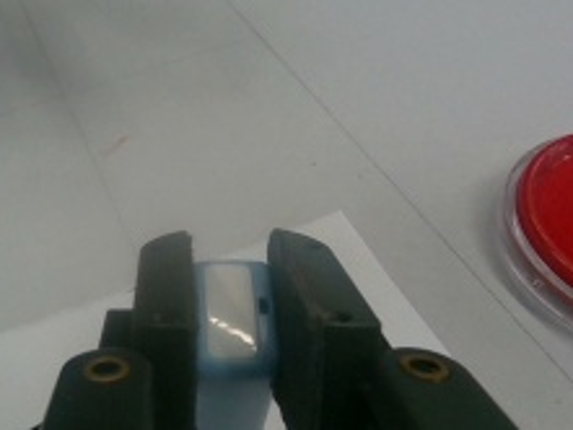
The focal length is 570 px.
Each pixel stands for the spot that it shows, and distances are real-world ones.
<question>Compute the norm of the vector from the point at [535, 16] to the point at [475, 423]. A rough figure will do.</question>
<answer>26 centimeters</answer>
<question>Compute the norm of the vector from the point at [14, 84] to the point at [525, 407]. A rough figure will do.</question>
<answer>22 centimeters</answer>
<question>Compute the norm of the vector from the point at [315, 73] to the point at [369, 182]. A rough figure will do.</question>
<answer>6 centimeters</answer>
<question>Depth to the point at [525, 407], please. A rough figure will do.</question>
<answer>16 centimeters</answer>
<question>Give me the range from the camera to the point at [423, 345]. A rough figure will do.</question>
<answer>17 centimeters</answer>
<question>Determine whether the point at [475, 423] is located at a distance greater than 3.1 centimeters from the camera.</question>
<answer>yes</answer>
